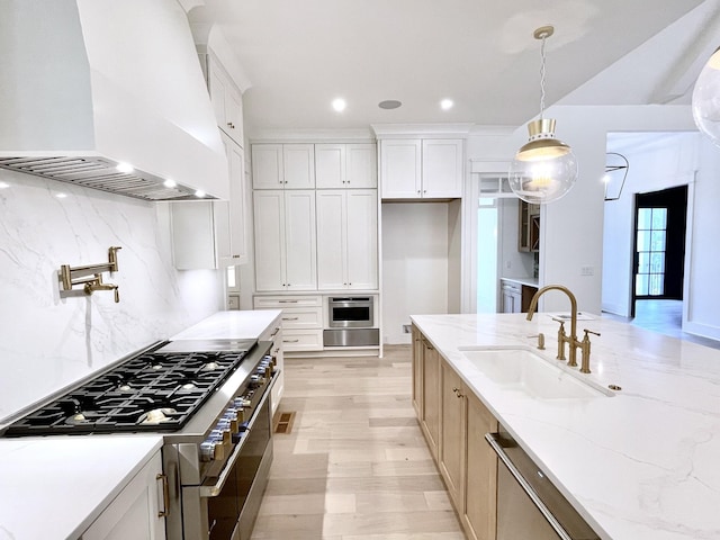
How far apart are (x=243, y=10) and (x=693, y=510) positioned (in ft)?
9.19

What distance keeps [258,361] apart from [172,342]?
0.65m

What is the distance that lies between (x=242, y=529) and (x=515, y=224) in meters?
4.74

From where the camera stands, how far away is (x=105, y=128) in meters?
0.98

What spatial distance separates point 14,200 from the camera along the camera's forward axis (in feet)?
4.05

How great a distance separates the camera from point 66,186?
1.47 metres

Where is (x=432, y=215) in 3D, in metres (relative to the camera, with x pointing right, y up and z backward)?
(0.99, 0.75, -5.02)

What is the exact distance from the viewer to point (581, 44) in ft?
8.46

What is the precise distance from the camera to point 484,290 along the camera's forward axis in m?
5.09

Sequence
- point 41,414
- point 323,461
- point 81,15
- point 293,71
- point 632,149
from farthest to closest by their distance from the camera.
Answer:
point 632,149 → point 293,71 → point 323,461 → point 41,414 → point 81,15

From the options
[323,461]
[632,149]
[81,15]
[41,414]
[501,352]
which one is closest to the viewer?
[81,15]

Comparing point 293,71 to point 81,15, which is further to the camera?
point 293,71

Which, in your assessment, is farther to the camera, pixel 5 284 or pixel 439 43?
pixel 439 43

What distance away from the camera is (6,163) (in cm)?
114

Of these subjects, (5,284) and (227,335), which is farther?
(227,335)

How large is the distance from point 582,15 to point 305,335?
383cm

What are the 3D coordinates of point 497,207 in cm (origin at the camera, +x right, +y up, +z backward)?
(182, 83, -485)

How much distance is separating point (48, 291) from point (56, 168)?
0.47 metres

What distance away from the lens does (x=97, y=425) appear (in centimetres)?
110

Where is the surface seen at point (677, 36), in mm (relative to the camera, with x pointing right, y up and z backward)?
(3078, 2261, -3553)

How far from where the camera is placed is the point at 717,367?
1594 mm

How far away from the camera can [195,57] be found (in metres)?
1.86

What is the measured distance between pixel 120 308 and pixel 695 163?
7512mm
